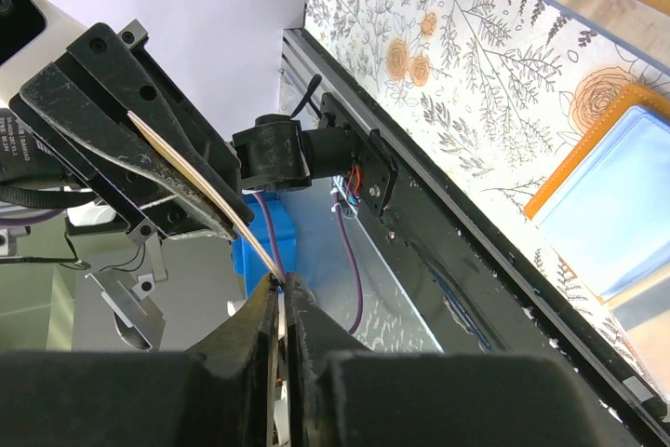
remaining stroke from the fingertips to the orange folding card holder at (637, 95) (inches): 4.0
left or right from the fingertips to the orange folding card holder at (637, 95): right
